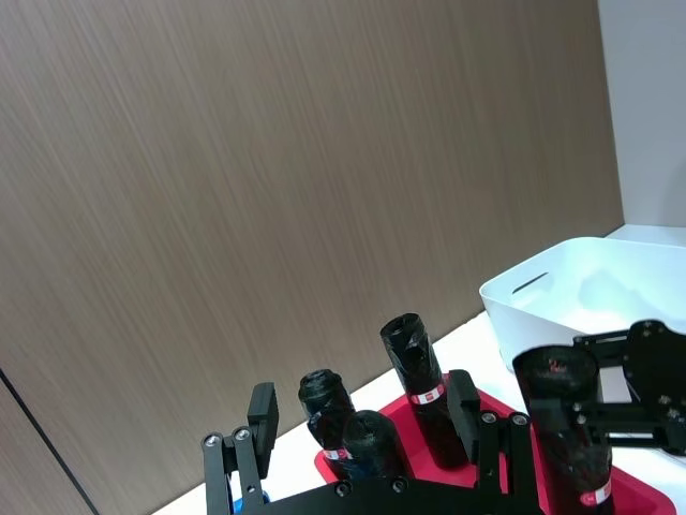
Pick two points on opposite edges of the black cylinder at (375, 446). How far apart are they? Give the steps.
True span ≈ 3.7 cm
Edge pixels: (350, 453), (400, 440)
Apparent span = √((400 − 350)² + (453 − 440)²) = 52 px
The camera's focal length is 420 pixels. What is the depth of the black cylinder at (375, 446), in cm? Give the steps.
Distance from the camera = focal length × true span ÷ apparent span = 420 × 3.7 ÷ 52 = 29.9 cm
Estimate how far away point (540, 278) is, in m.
0.576
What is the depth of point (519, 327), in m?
0.482
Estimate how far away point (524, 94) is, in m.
0.684
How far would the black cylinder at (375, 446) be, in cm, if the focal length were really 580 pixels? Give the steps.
Distance from the camera = focal length × true span ÷ apparent span = 580 × 3.7 ÷ 52 = 41.3 cm
